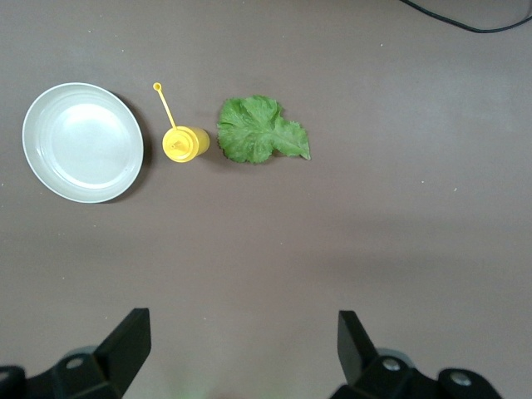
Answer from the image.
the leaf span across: 14 cm
